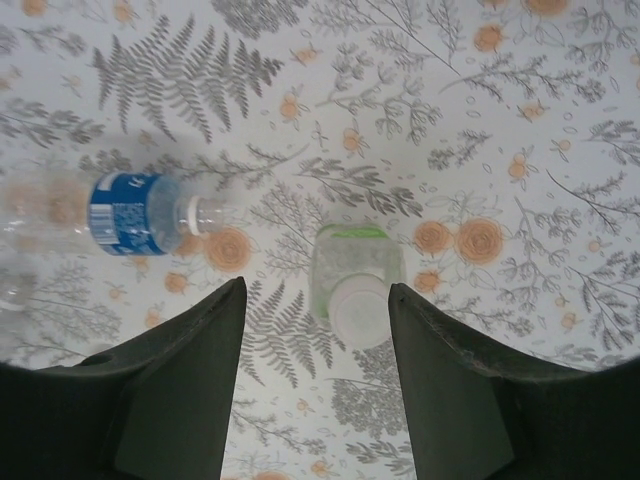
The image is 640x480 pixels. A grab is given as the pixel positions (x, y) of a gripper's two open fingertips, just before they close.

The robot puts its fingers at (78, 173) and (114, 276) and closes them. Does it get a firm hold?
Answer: No

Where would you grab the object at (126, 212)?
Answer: [[160, 158], [166, 266]]

